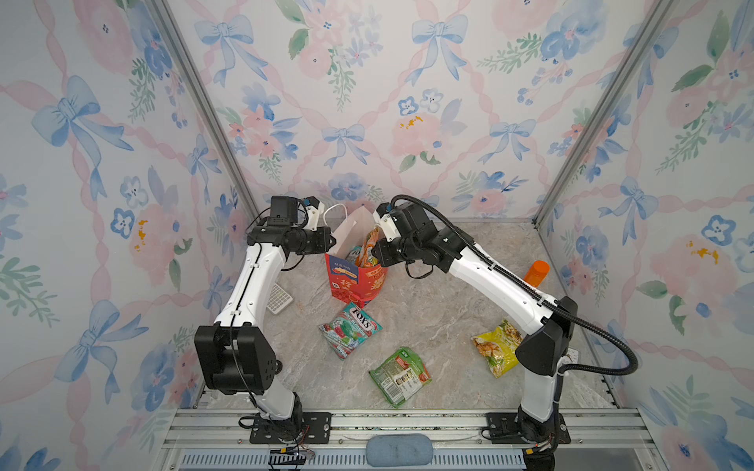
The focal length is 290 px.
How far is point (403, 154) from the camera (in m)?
1.045
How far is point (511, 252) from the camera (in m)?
1.133
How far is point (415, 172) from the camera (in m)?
1.094
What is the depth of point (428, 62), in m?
0.826
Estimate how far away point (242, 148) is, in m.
1.011
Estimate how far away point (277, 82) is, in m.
0.857
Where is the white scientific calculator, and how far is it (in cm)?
(279, 298), 98.2 cm
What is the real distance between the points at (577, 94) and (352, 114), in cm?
68.2
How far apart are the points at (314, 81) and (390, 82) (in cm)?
22.2
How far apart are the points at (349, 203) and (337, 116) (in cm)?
35.4
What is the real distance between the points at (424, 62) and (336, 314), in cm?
79.7
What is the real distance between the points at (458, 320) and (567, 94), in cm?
76.6
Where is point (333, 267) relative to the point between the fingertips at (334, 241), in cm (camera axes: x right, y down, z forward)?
0.0, 7.5, -1.2
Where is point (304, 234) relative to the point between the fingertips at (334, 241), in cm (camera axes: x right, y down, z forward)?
-5.2, -1.4, -13.2
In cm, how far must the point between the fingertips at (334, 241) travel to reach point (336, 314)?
26.4
